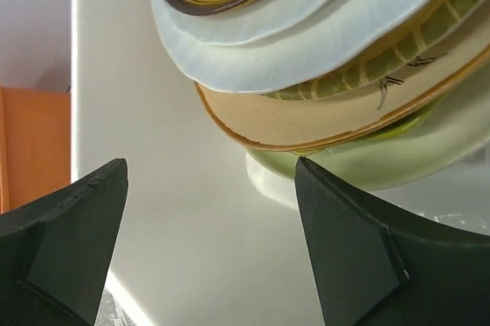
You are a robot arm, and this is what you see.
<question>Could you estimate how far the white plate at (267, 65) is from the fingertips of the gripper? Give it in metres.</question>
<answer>roughly 0.049 metres</answer>
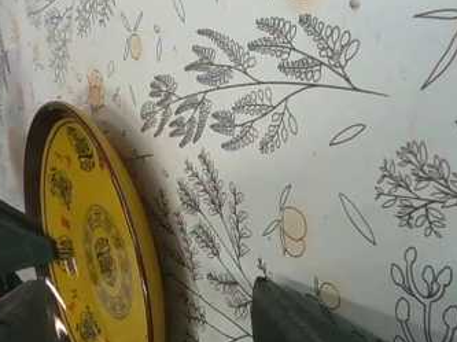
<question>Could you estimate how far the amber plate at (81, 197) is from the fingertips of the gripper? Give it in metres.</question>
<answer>roughly 0.132 metres</answer>
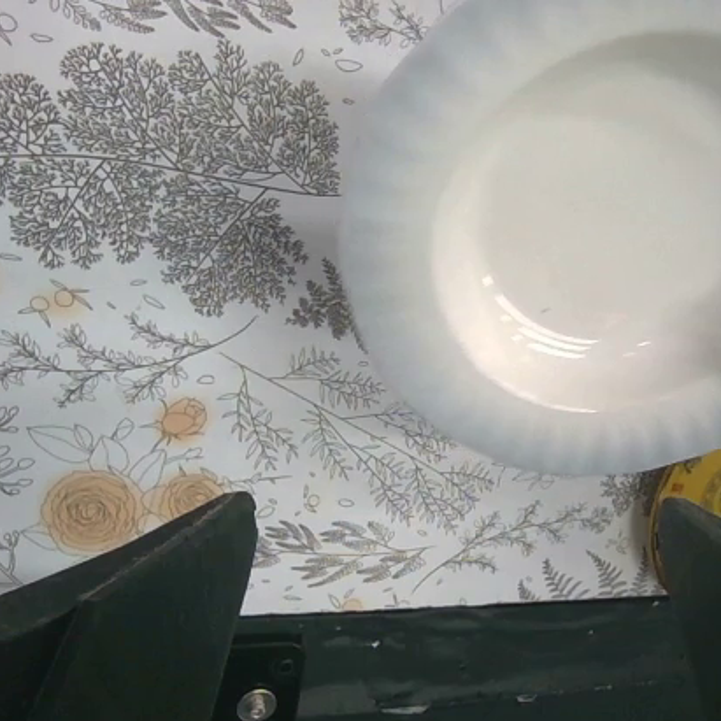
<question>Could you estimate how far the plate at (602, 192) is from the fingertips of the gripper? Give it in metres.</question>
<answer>roughly 0.132 metres</answer>
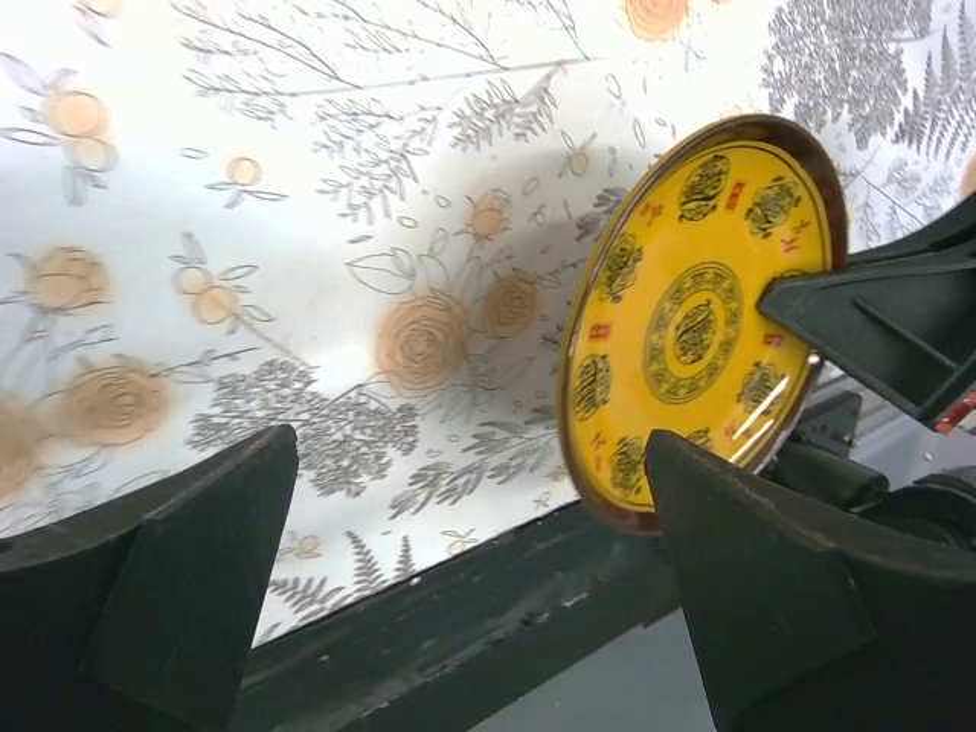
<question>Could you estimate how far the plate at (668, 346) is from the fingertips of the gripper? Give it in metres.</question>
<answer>roughly 0.105 metres</answer>
